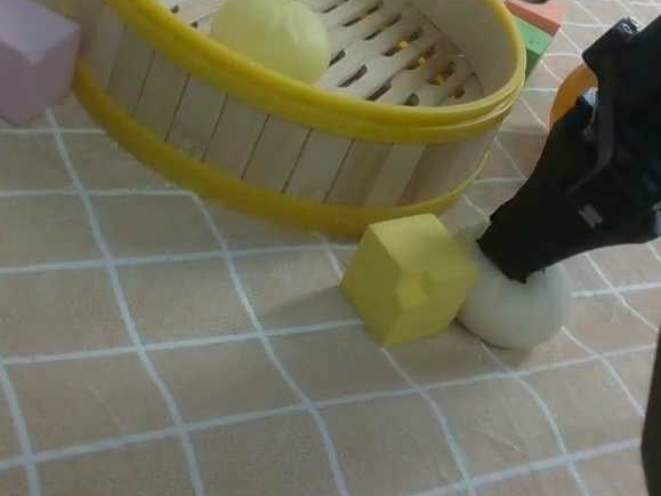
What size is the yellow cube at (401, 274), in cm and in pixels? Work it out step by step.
Physical size ≈ 5.0 cm
Edges: (365, 231), (446, 326)
Size in pixels = sqrt((446 - 365)^2 + (326 - 231)^2) = 125 px
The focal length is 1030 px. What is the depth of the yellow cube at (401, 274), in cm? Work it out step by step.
Depth = focal length * physical size / size in pixels = 1030 * 5.0 / 125 = 41.2 cm
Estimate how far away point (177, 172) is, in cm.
42.9
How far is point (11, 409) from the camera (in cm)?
31.5
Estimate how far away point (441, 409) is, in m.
0.382
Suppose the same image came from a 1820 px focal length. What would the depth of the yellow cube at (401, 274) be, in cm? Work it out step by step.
Depth = focal length * physical size / size in pixels = 1820 * 5.0 / 125 = 72.8 cm
